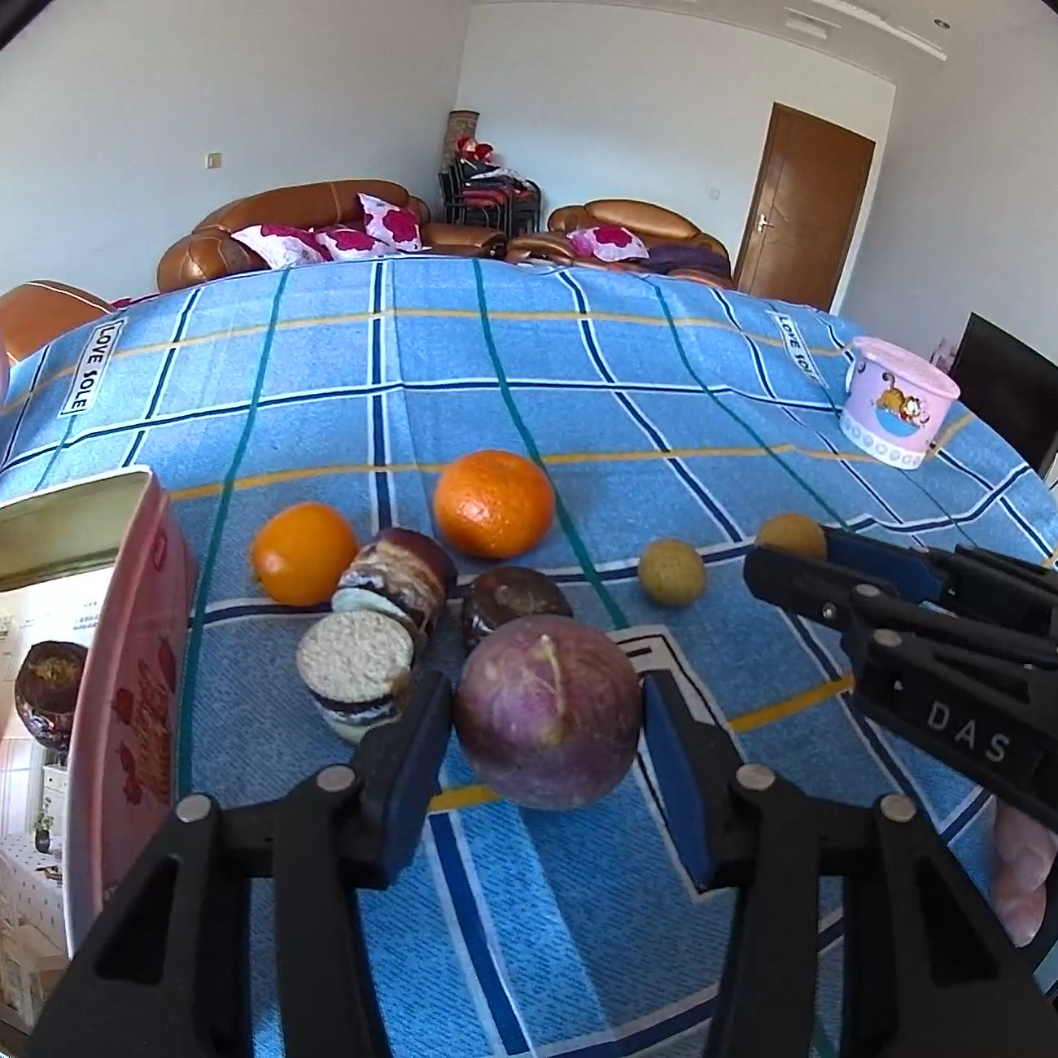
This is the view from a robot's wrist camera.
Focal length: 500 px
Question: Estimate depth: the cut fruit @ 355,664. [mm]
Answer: 121 mm

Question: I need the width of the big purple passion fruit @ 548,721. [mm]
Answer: 43 mm

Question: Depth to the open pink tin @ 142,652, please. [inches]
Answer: 4.3 in

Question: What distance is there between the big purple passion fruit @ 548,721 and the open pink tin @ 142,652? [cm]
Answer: 12.0 cm

